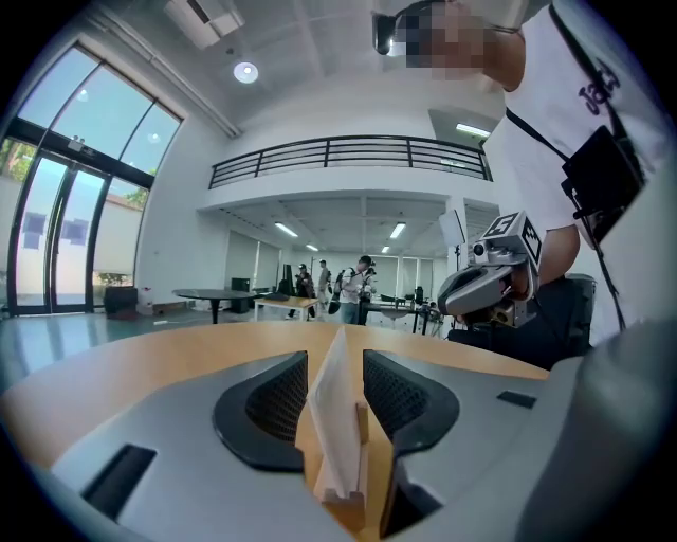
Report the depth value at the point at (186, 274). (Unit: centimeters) Roughly 280.3 centimeters.
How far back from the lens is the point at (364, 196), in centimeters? Roughly 247.3 centimeters.
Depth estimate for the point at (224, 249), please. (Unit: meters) It's 3.818 meters away.
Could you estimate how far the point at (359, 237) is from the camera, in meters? The camera is 5.172 meters from the point at (359, 237).
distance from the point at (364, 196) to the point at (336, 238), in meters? Estimated: 2.784 meters.
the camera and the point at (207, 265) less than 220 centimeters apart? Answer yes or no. no
